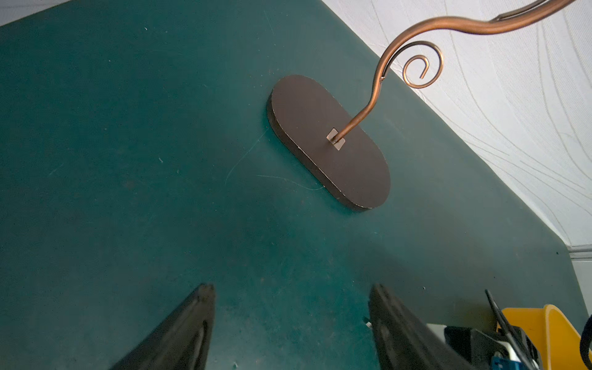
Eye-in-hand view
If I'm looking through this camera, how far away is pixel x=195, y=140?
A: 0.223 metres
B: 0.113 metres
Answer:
A
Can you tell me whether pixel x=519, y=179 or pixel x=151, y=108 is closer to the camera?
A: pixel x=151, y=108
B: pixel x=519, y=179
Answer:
A
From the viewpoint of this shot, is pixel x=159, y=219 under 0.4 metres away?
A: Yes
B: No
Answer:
A
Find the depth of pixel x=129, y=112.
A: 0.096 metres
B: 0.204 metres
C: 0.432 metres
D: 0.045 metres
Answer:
B
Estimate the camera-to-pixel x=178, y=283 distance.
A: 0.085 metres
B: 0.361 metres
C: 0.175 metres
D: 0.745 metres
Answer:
C
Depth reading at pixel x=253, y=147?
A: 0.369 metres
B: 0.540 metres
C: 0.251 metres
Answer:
C
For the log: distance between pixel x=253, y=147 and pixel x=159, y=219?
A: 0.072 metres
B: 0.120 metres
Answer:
B
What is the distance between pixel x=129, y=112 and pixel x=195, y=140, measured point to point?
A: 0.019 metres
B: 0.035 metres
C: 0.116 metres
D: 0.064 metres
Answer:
D
